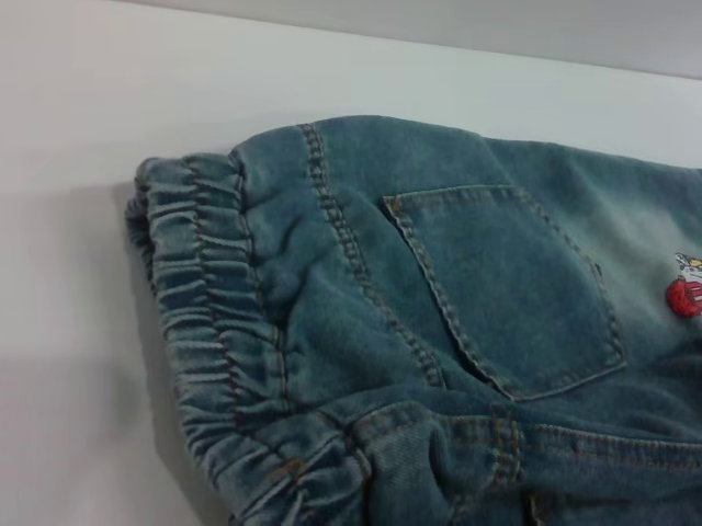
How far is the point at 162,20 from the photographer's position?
34.3cm

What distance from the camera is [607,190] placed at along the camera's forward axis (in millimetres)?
462

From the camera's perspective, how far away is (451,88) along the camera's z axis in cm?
43.6

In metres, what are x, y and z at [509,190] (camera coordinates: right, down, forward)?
(0.099, -0.047, 0.403)

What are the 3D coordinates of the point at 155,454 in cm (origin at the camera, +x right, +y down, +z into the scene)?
(-7.0, 6.9, 24.8)

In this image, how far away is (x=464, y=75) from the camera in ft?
1.480

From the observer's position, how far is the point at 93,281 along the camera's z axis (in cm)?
26.0

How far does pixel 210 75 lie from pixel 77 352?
15.9 cm

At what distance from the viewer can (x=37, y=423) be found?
0.234 metres

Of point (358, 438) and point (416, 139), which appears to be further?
point (416, 139)

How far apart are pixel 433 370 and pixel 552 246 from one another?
0.139 metres

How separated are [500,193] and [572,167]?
0.283 feet

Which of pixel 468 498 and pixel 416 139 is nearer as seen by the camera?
pixel 468 498

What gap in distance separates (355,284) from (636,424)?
0.548ft

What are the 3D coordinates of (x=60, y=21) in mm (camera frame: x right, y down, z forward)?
(-131, -114, 311)

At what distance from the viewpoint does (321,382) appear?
0.269 metres

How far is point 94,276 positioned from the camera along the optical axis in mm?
261

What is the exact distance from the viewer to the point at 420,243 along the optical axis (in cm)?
34.5

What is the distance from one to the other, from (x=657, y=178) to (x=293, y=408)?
37.4cm

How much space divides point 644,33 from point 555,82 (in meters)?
0.100

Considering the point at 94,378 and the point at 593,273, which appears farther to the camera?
the point at 593,273
